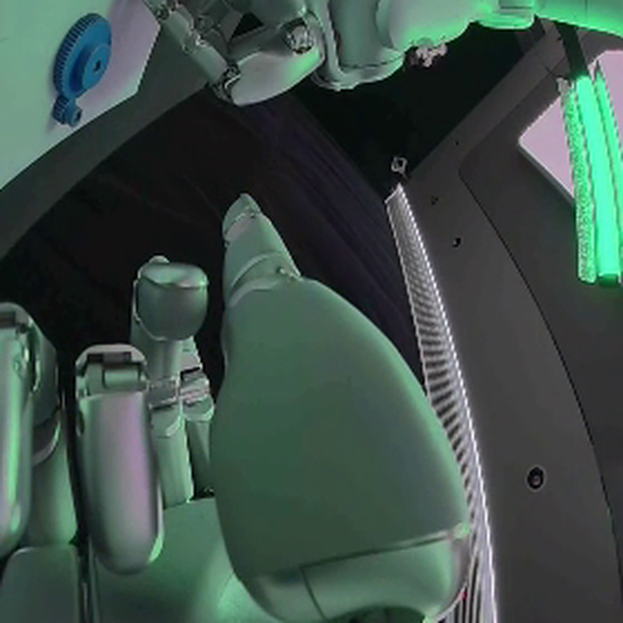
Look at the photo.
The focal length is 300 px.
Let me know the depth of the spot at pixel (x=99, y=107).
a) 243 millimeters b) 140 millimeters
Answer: a
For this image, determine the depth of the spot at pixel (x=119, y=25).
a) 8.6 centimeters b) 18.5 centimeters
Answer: b
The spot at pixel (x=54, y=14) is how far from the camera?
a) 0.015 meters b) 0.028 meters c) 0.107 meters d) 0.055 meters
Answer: c
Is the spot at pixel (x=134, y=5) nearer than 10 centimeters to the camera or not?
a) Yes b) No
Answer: b
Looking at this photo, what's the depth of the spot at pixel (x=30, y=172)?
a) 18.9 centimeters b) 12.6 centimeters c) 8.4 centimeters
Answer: a
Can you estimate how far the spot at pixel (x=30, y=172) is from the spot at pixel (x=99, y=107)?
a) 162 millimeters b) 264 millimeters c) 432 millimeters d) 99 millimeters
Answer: d
